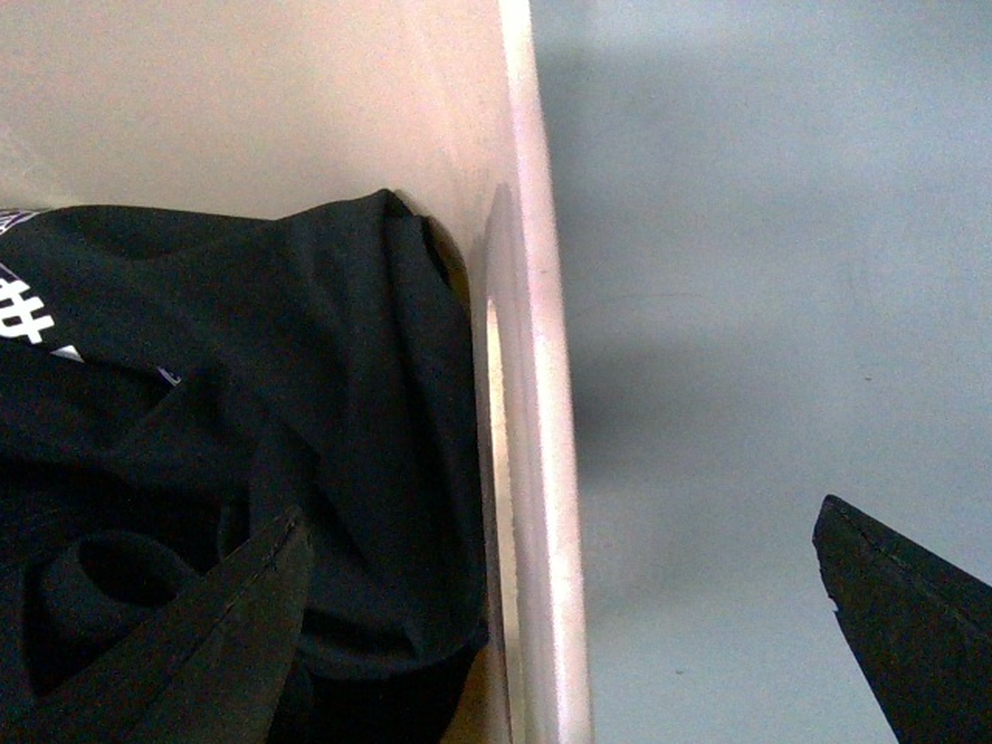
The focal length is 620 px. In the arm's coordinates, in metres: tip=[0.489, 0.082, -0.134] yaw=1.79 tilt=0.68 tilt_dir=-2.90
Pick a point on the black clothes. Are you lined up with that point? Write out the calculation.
Black clothes: pixel (231, 357)
Where the gripper would land if it went straight down: (544, 517)
Gap right in the picture ≈ -0.096 m
Gap up in the picture ≈ 0.043 m
Picture right, in the arm's axes = (cos(yaw), sin(yaw)) = (cos(1.79), sin(1.79)) = (-0.217, 0.976)
Picture up, in the arm's axes = (-sin(yaw), cos(yaw)) = (-0.976, -0.217)
Move = gap right · picture right + gap up · picture up = -0.096 · (-0.217, 0.976) + 0.043 · (-0.976, -0.217) = (-0.021, -0.103) m
Goal = tip + move = (0.489, 0.082) + (-0.021, -0.103) = (0.468, -0.021) m
Length of the move = √((-0.021)² + (-0.103)²) = 0.105 m
Lined up (within 0.02 m)? 0.105 ≥ 0.02, so no
